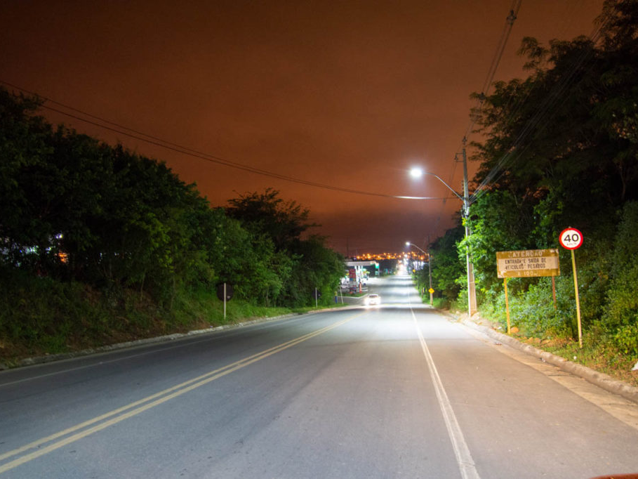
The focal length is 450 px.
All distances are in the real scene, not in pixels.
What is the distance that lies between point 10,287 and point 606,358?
1729 cm

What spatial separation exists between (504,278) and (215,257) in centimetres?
1722

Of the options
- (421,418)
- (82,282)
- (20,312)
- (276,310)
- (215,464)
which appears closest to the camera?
(215,464)

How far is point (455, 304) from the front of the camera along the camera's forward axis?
39.6 meters

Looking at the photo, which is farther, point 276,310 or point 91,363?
point 276,310

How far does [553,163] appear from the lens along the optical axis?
58.1 feet

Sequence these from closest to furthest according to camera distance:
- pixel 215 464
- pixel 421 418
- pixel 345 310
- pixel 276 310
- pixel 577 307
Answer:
pixel 215 464, pixel 421 418, pixel 577 307, pixel 276 310, pixel 345 310

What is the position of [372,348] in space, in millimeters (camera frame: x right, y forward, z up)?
(1632, 13899, -3354)

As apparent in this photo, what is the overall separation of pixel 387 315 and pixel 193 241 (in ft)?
53.9

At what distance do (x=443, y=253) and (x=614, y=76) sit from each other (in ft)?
121

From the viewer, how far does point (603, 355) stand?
992 cm

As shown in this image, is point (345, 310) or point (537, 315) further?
point (345, 310)

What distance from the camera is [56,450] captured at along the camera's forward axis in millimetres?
4874

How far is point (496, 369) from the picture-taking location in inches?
409

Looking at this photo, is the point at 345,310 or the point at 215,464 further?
the point at 345,310

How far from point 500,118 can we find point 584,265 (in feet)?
22.6

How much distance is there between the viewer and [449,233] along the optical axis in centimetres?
5568

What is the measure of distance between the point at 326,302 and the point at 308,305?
743 centimetres

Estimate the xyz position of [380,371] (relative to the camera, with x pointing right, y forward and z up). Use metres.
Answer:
(1.33, 9.89, -2.88)

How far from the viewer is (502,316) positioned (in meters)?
20.5

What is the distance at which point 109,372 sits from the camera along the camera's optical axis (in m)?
10.1

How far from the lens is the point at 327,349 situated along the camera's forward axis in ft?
45.2

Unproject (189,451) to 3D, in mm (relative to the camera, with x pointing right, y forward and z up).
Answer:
(-1394, 4842, -2282)
